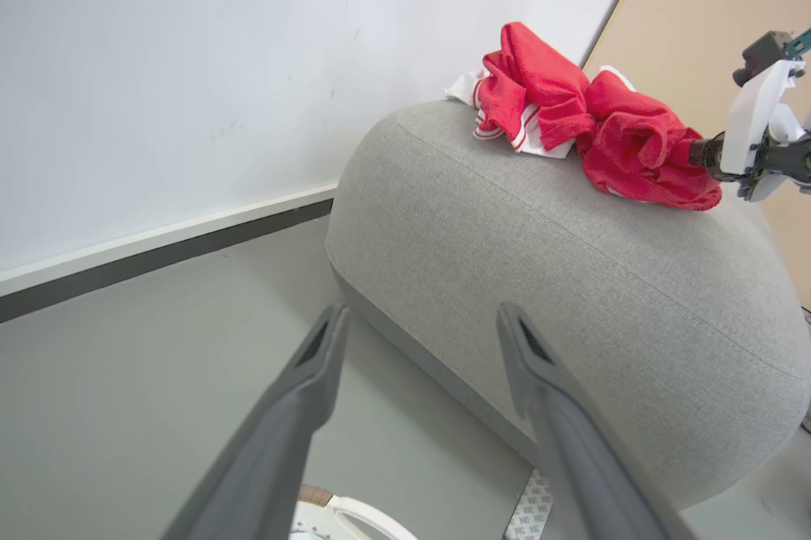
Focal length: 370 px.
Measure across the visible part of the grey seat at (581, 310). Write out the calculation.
Real size ≈ 53.4 cm
Edge pixels: (329, 224), (810, 389)
Apparent size = √((810 - 329)² + (389 - 224)²) = 509 px
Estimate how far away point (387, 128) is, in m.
0.436
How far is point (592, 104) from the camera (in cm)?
38.4
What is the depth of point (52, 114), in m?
0.359
